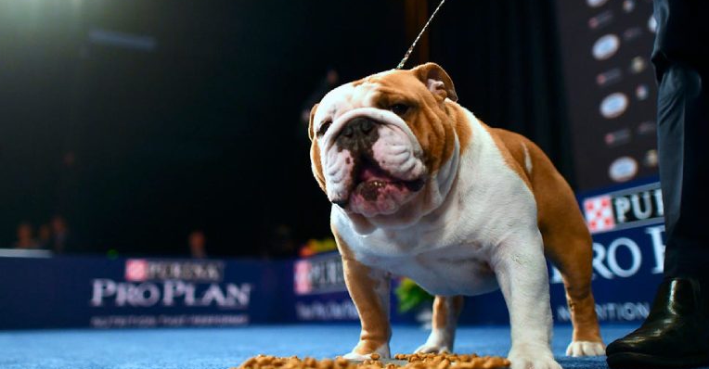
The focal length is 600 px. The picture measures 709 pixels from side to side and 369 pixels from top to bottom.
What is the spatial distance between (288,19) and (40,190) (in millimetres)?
5477

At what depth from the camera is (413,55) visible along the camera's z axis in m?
4.60

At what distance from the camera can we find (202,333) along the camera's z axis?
16.0 ft

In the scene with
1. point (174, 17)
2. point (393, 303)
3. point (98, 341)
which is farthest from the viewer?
point (174, 17)

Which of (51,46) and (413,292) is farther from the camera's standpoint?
(51,46)

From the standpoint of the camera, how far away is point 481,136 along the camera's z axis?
1482 millimetres

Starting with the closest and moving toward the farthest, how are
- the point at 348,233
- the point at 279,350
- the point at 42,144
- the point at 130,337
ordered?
the point at 348,233
the point at 279,350
the point at 130,337
the point at 42,144

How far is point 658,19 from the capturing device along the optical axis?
1417 millimetres

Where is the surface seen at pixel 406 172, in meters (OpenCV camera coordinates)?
(0.11, -0.02, 1.23)

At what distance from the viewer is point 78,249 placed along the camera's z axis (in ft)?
32.2

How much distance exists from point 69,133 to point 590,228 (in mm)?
8736

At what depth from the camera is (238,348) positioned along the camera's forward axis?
2.87m

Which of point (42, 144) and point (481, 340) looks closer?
point (481, 340)

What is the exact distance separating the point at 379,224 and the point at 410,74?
378 millimetres

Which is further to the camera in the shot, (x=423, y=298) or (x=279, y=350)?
(x=423, y=298)

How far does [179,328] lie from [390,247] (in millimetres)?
5391

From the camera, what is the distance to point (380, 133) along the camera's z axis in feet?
4.07

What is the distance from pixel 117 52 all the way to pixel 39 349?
283 inches

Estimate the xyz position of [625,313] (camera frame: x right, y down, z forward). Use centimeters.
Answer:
(158, 76, 352)

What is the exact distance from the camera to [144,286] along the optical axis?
6535mm

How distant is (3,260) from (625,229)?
5690 millimetres

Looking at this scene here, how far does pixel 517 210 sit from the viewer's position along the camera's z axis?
1.34 metres

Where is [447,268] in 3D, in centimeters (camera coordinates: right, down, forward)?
(23, 21, 148)
